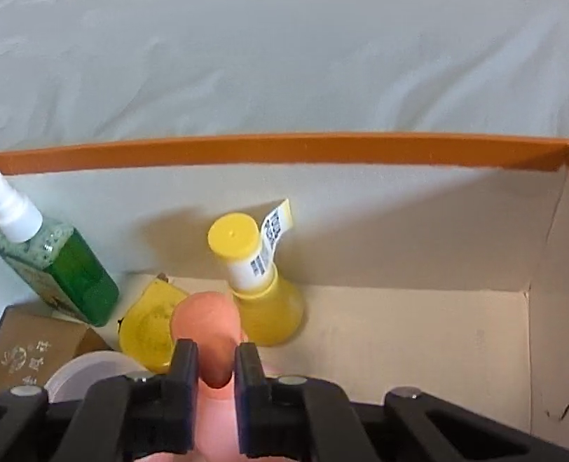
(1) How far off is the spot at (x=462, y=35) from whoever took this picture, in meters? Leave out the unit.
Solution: 0.395
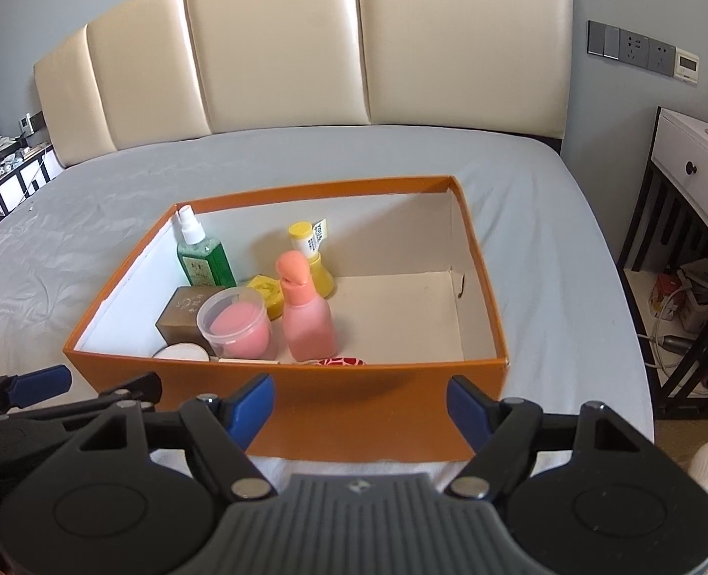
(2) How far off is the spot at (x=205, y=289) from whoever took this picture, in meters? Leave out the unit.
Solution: 0.354
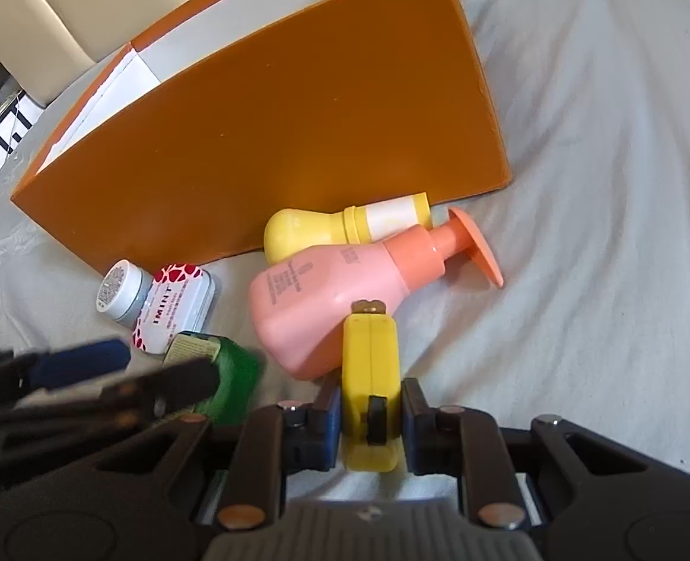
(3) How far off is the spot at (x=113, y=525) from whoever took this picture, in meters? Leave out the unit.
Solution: 0.050
